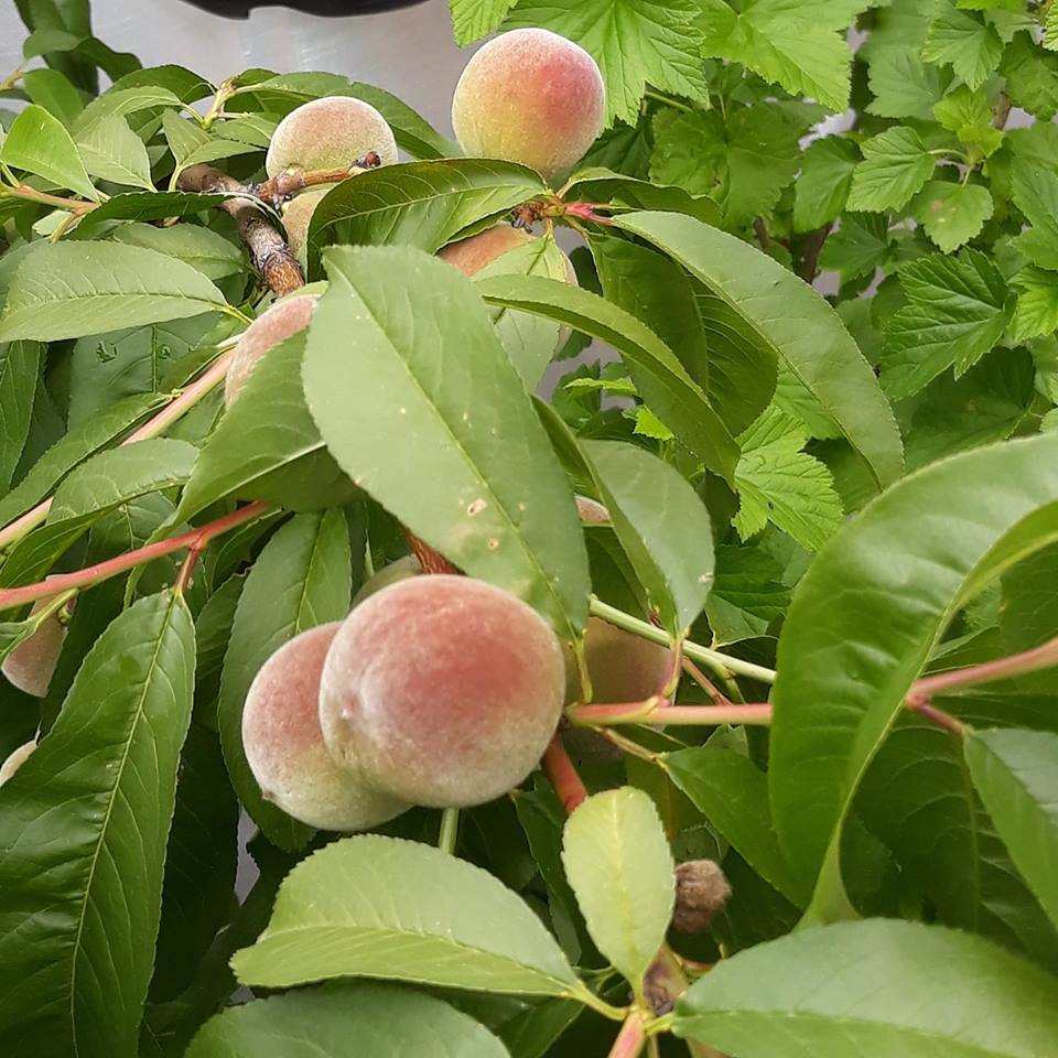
Query: In the actual world, the broad oval leaf located at [443, 425] is how far from the reddish stem located at [563, 775] in centimeters? Leave out the unit.
Result: 8.2
Query: Is the broad oval leaf located at [443, 425] or is pixel [460, 175] the farther one from the camera?
Result: pixel [460, 175]
Query: What's the distance between pixel [681, 301] and the dried bud located at [698, 895] in centimeters? Leave out the unit.
Result: 19.9
